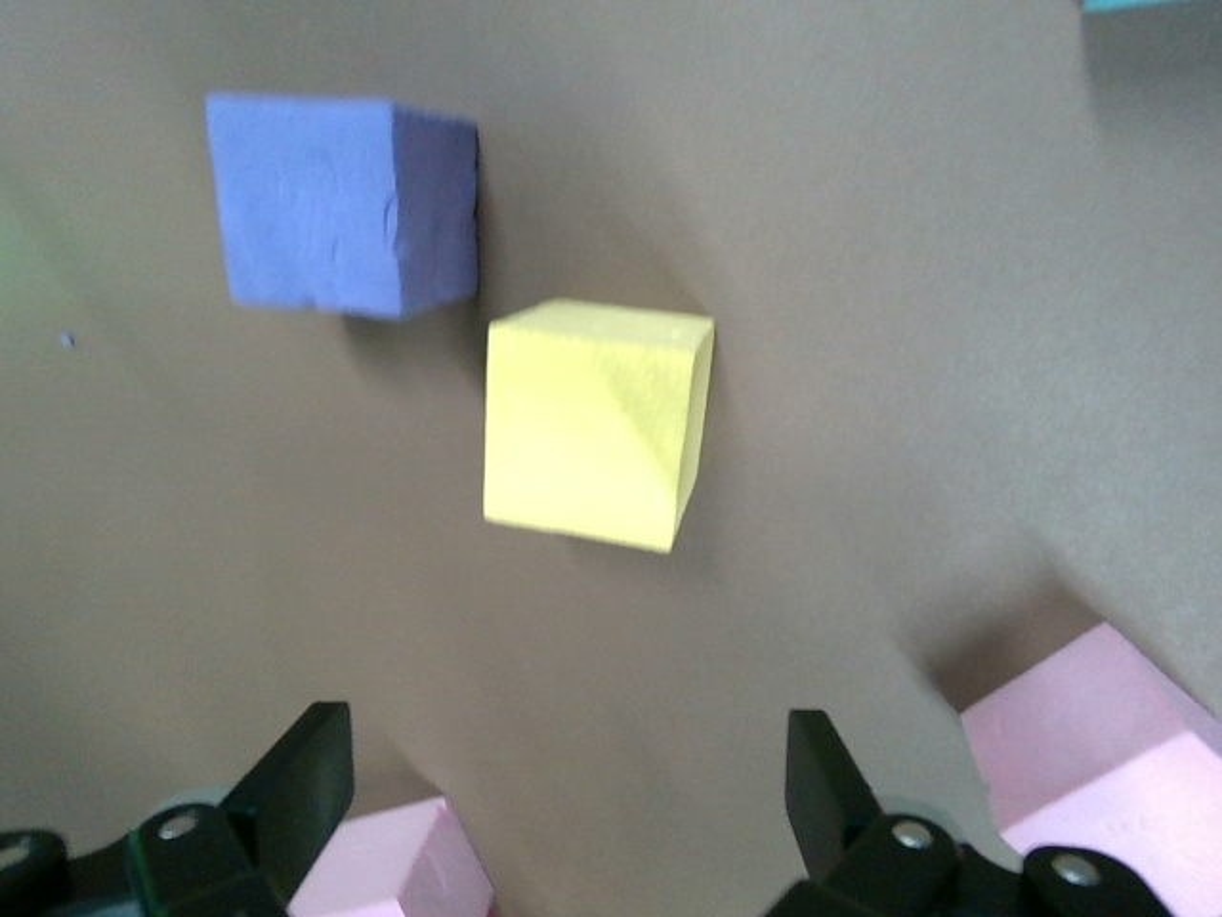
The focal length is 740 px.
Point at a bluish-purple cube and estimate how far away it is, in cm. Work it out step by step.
Pixel: (346, 195)
Opposite edges: (218, 203), (474, 212)
Size in pixels = sqrt((474 - 218)**2 + (212 - 203)**2) = 256 px
Physical size ~ 7.7 cm
Distance = focal length * physical size / size in pixels = 740 * 7.7 / 256 = 22.3 cm
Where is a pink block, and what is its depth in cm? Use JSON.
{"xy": [1096, 755], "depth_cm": 22.0}
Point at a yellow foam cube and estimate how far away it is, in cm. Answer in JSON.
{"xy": [596, 386], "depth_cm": 20.5}
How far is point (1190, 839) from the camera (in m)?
0.210
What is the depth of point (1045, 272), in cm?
22.5
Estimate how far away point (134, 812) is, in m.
0.419
